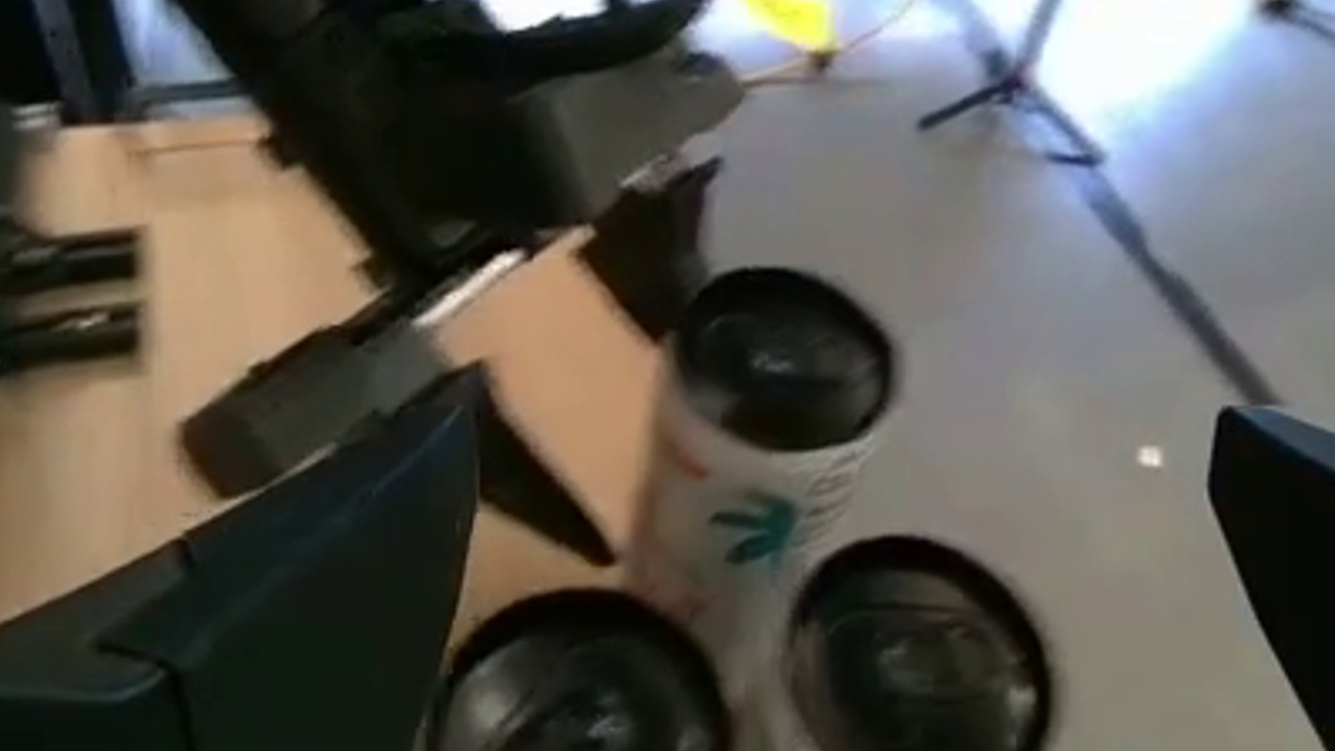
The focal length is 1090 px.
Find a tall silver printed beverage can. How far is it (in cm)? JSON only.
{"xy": [783, 357], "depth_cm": 24.8}
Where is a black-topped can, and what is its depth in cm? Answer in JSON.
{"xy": [581, 729], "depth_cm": 18.4}
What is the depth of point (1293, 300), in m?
2.111
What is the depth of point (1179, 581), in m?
1.607
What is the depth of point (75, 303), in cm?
56.6
